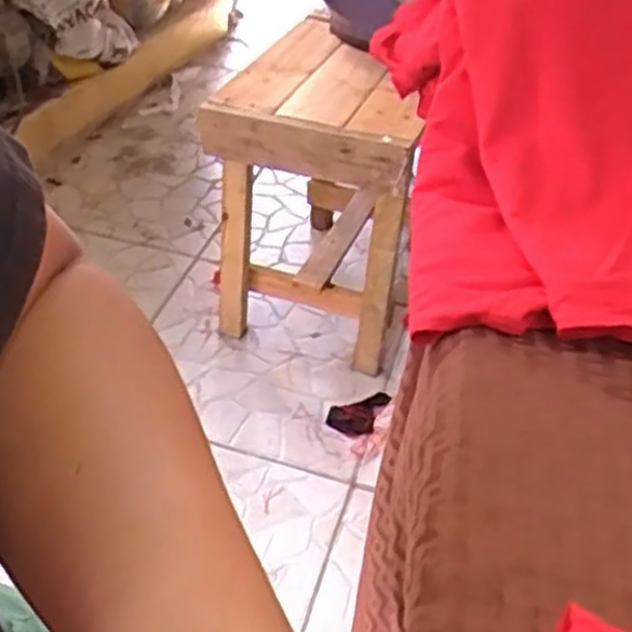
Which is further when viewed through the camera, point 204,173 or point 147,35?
point 147,35

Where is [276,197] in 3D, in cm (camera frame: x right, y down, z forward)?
(-8.8, -26.1, 179.4)

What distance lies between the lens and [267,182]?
5.940 feet

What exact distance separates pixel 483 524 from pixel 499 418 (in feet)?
0.203

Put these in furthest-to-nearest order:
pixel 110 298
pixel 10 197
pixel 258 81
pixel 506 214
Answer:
pixel 258 81, pixel 506 214, pixel 110 298, pixel 10 197

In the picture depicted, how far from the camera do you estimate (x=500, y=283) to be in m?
0.450

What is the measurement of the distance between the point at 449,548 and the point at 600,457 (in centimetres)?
9.5

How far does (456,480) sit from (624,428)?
0.095 meters

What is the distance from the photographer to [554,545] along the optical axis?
0.337 metres

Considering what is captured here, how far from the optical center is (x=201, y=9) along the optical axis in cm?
225.4

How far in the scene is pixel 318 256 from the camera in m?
1.391

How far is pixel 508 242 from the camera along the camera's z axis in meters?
0.478

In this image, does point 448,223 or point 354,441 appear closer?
point 448,223

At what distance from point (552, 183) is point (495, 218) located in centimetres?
4.3

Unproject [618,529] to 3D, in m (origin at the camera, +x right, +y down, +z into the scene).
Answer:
(0.125, 0.089, 0.347)

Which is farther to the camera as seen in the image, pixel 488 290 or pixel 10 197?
pixel 488 290

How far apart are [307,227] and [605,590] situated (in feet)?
4.515

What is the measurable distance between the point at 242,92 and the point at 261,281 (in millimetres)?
353

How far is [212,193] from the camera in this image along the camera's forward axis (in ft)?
5.762

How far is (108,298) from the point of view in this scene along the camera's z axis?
0.286 meters

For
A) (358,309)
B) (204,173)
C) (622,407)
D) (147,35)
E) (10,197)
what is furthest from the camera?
(147,35)

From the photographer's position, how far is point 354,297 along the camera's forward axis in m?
1.342

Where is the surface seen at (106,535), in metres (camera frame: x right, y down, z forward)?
(-0.052, 0.054, 0.203)
